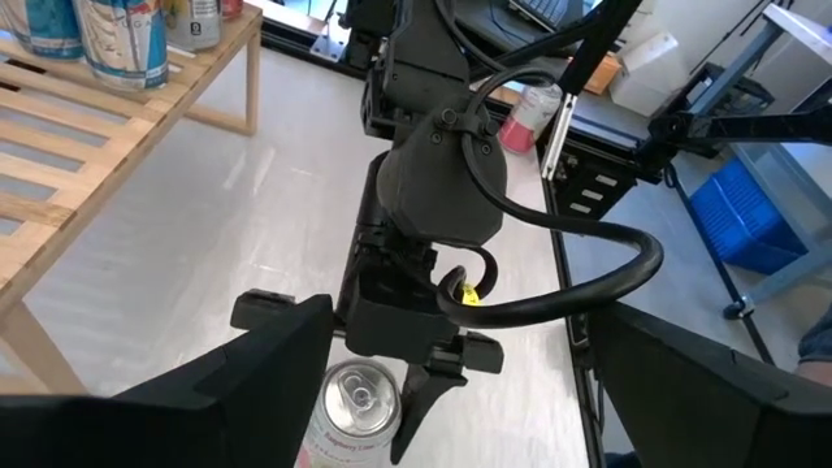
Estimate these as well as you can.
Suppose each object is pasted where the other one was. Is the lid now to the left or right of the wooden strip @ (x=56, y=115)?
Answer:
left
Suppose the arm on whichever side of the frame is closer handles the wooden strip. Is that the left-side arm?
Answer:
yes
